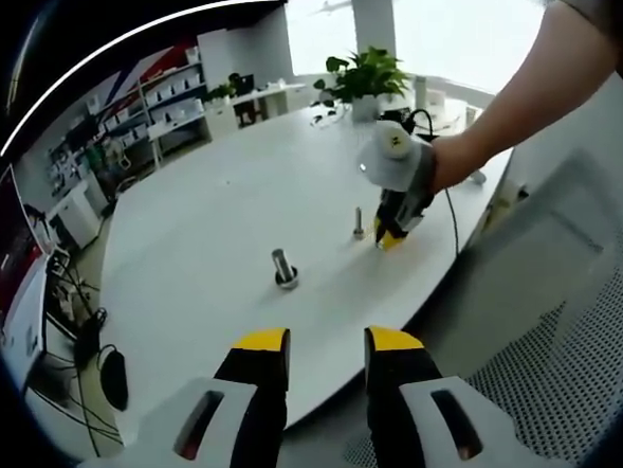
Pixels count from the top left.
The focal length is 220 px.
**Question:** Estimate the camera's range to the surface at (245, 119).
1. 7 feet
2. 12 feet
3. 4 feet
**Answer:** 2

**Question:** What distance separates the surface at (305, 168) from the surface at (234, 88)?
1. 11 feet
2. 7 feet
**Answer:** 1

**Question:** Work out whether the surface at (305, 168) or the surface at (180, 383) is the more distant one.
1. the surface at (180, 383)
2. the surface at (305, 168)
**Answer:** 2

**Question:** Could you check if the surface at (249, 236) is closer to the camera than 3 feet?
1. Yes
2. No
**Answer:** 1

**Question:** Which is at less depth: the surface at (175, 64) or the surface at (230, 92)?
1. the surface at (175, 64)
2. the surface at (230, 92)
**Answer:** 2

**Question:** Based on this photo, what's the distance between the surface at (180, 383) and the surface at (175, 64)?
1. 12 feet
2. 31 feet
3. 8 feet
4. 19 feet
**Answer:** 4

